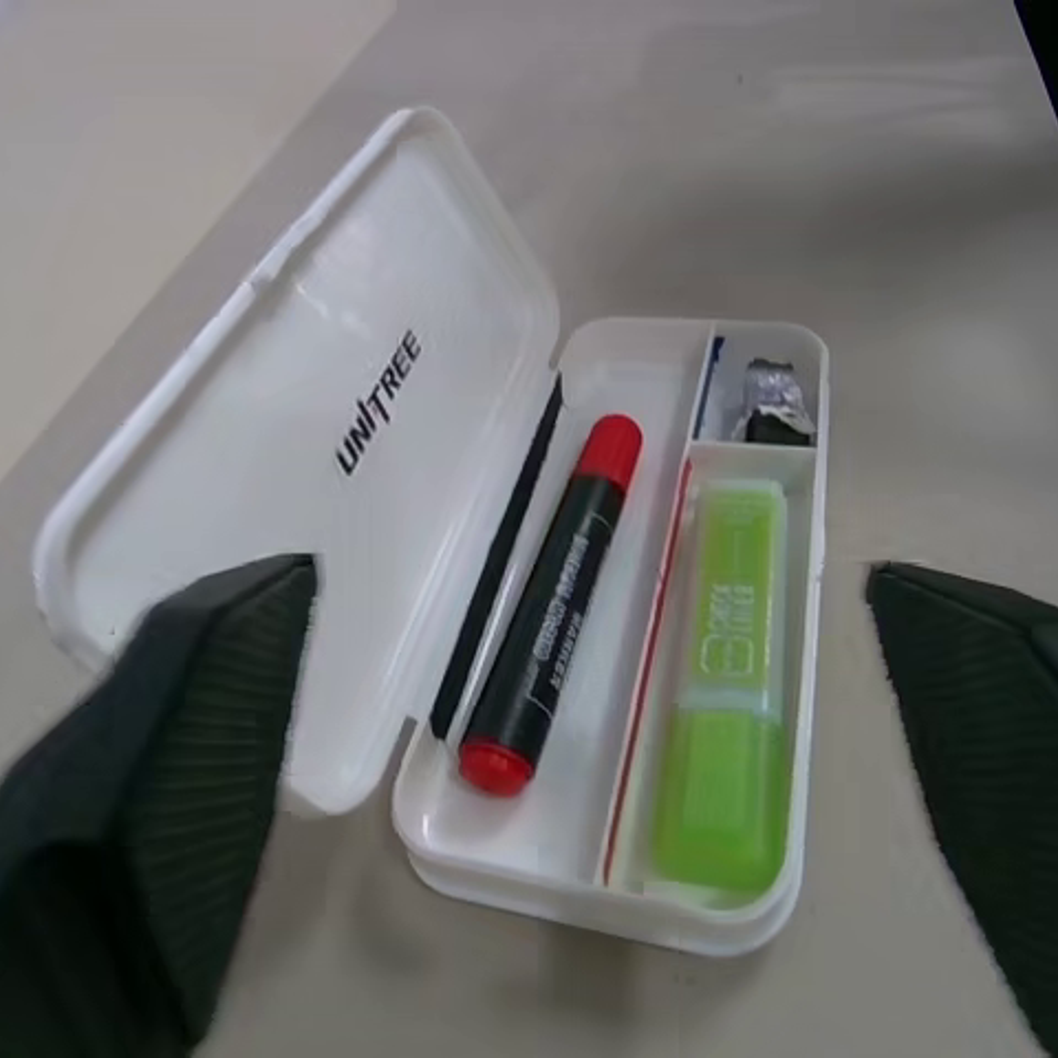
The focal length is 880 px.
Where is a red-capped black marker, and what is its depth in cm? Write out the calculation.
Location: (510, 721)
Opposite edges: (523, 592), (583, 615)
Apparent span = √((583 − 523)² + (615 − 592)²) = 64 px
Actual span ≈ 1.7 cm
Depth = focal length × actual span / apparent span = 880 × 1.7 / 64 = 23.4 cm
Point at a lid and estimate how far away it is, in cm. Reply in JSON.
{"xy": [344, 419], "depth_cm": 20.2}
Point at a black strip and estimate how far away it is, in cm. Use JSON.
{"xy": [481, 605], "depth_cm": 24.4}
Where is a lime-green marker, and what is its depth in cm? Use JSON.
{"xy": [721, 803], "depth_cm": 19.3}
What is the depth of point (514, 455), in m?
0.274
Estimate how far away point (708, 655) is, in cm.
22.0
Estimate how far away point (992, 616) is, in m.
0.077
